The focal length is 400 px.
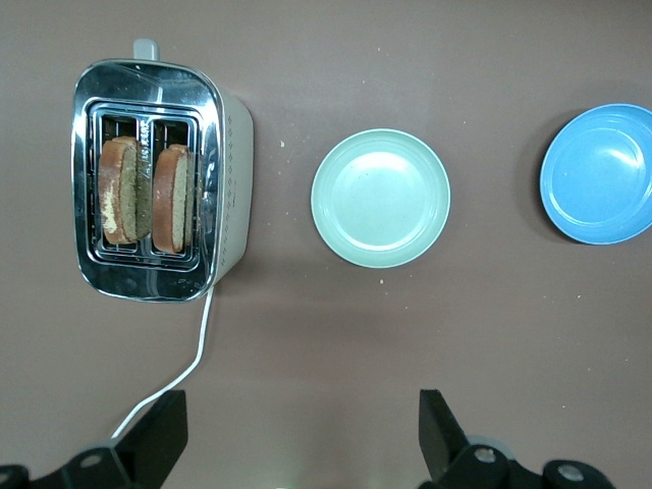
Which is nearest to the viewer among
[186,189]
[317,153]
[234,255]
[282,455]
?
[186,189]

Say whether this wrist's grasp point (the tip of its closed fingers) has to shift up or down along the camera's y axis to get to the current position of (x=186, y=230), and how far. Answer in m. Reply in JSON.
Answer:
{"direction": "up", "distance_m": 0.081}

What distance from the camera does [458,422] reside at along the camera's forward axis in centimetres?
65.7

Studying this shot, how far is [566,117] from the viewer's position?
563mm

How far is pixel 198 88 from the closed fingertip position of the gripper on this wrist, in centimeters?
33.3

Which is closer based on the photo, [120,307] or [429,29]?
[429,29]

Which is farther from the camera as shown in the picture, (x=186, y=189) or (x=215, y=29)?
(x=215, y=29)

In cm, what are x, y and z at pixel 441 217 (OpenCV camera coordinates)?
(16.3, -4.5, 57.1)

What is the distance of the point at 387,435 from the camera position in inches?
26.07

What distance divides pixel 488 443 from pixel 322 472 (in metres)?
0.288

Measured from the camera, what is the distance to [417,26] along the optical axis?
0.540 metres

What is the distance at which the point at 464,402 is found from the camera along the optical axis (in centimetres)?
65.0

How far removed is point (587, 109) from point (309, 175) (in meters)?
0.410

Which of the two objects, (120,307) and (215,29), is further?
(120,307)

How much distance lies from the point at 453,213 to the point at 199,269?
37.3 cm

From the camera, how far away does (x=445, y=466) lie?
114mm

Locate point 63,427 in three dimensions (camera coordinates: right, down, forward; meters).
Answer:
(-0.449, 0.302, 0.661)

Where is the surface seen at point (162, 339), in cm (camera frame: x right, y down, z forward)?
(-26.7, 14.5, 62.9)

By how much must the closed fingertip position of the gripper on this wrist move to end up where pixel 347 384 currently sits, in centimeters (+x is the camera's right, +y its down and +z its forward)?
(4.1, 15.9, 47.9)

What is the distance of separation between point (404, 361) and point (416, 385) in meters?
0.048

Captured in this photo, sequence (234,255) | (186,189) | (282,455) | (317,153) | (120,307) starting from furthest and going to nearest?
(282,455) → (120,307) → (317,153) → (234,255) → (186,189)

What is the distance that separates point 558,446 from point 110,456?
772 mm

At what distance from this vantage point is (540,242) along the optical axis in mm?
598

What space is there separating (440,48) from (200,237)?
0.416m

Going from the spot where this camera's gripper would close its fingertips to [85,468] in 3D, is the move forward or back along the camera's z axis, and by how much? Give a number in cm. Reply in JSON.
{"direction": "back", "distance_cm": 6.4}

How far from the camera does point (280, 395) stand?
0.648m

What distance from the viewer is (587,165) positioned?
22.32 inches
